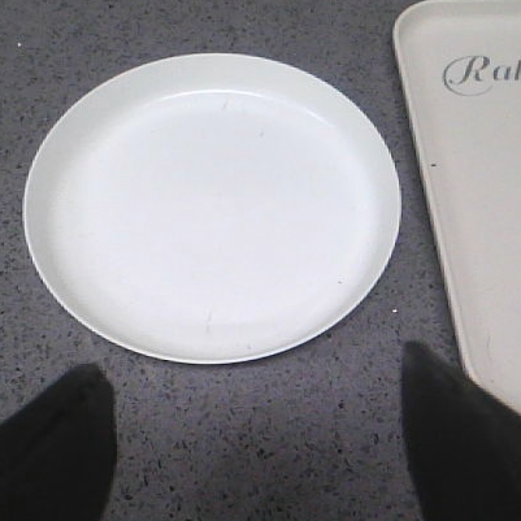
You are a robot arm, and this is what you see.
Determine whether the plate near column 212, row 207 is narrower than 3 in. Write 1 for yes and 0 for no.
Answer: 0
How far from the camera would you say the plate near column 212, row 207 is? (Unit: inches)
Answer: 13.1 in
